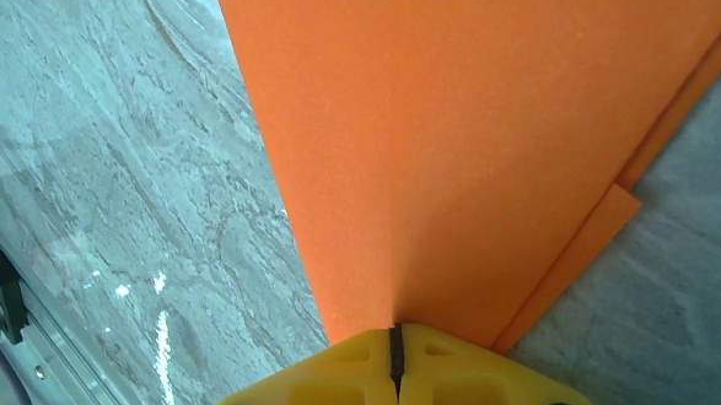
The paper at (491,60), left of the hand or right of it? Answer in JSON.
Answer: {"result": "right"}
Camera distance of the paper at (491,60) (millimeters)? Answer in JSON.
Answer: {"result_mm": 63}
